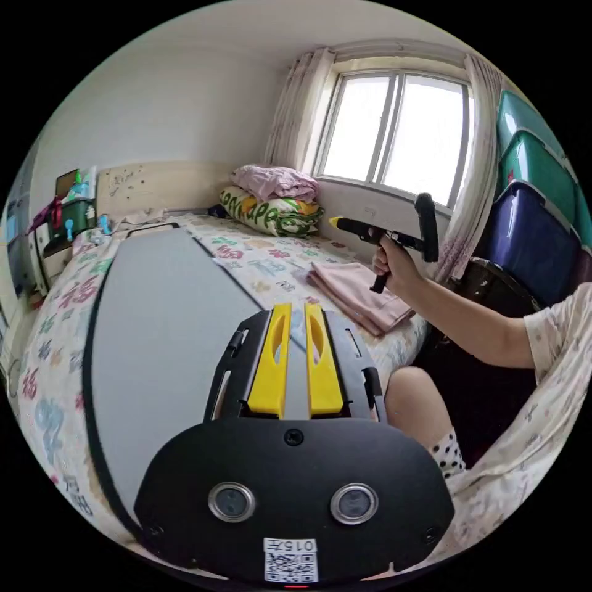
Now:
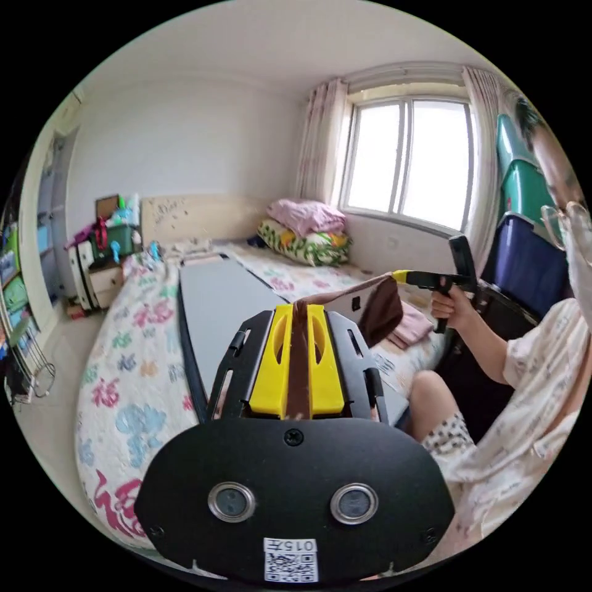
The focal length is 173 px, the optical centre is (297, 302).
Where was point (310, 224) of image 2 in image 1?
[274, 188]
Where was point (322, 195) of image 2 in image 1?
[293, 161]
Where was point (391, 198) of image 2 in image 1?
[371, 167]
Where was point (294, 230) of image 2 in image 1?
[255, 195]
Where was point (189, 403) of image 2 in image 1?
[80, 400]
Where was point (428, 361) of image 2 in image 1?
[410, 353]
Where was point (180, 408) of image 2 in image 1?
[74, 405]
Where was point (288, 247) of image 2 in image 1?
[249, 214]
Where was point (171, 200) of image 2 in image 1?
[128, 169]
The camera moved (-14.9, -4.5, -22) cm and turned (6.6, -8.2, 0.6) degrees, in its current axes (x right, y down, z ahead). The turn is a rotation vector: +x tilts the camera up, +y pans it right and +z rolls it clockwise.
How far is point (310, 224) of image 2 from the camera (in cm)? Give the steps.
Same point in image 1: (274, 188)
Lens distortion: too large to triangulate
Depth ≈ 164.5 cm
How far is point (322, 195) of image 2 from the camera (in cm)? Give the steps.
Same point in image 1: (293, 161)
Lens distortion: too large to triangulate
Depth ≈ 203.0 cm
